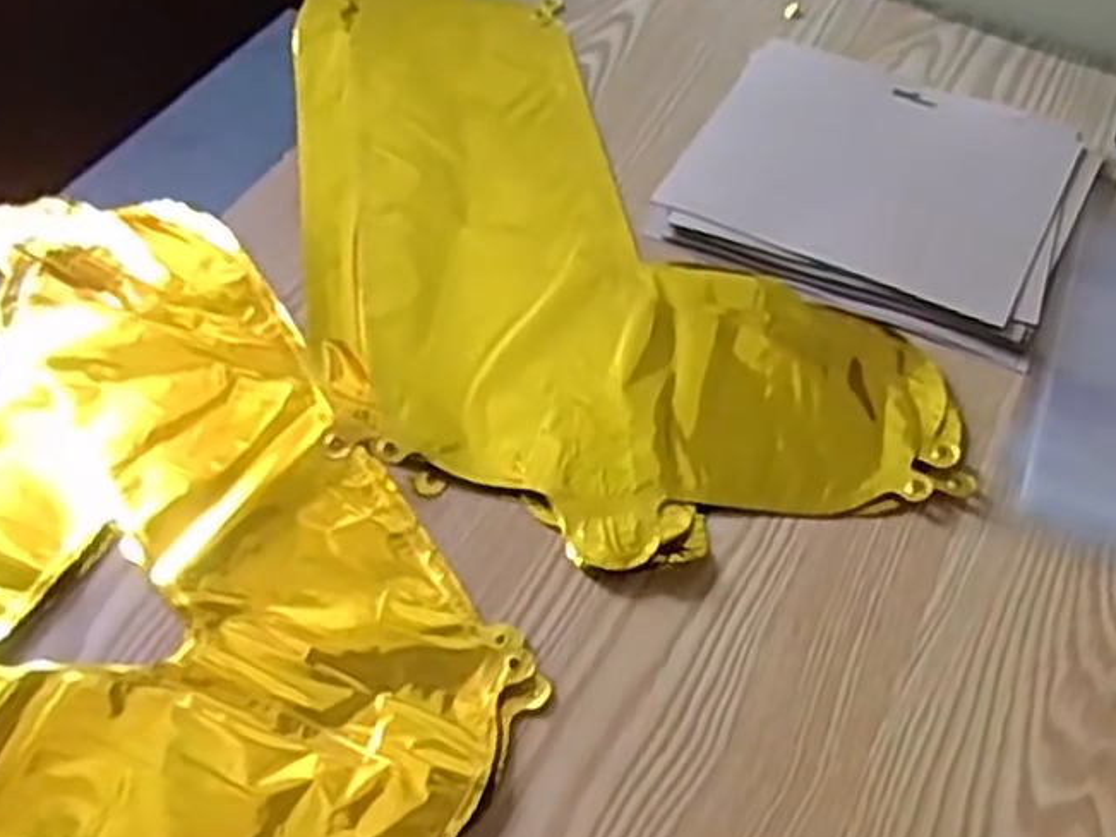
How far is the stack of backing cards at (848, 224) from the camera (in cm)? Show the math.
Edges: (703, 124), (1060, 256)
Actual size: about 20.4 cm
Size in pixels = sqrt((1060 - 703)^2 + (256 - 124)^2) = 381 px
Focal length: about 1150 px
Distance = focal length * actual size / size in pixels = 1150 * 20.4 / 381 = 61.6 cm
